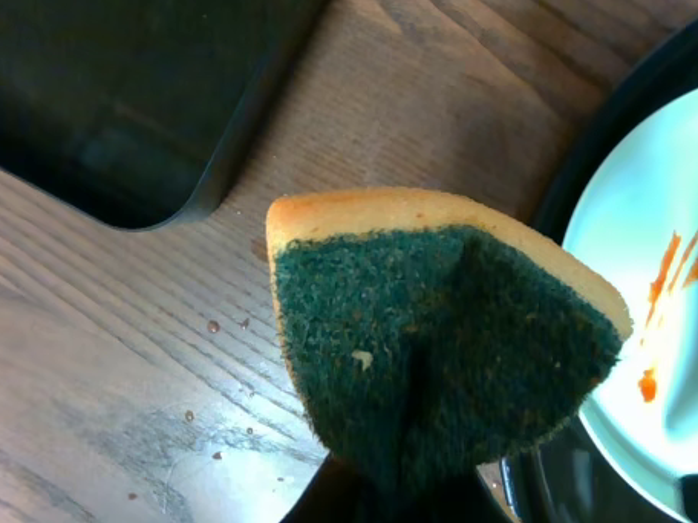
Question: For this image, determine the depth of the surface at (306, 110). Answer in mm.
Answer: 220 mm

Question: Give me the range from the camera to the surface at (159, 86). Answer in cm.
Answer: 22.6 cm

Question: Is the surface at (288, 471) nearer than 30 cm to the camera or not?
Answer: yep

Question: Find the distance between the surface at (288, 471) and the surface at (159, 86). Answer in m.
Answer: 0.178 m

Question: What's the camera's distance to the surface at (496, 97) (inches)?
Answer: 8.3 in

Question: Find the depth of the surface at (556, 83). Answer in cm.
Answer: 20.7 cm

